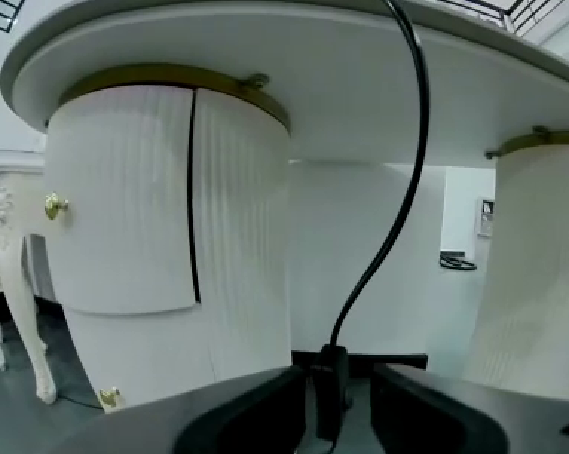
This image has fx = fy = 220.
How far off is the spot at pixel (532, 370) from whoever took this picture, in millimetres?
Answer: 169 mm
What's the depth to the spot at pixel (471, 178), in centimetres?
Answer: 274.3 cm
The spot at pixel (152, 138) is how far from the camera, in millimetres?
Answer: 204 mm
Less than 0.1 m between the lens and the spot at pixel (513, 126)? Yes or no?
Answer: no
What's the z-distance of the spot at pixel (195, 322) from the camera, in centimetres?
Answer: 23.1 cm
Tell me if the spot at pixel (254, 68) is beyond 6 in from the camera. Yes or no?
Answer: yes
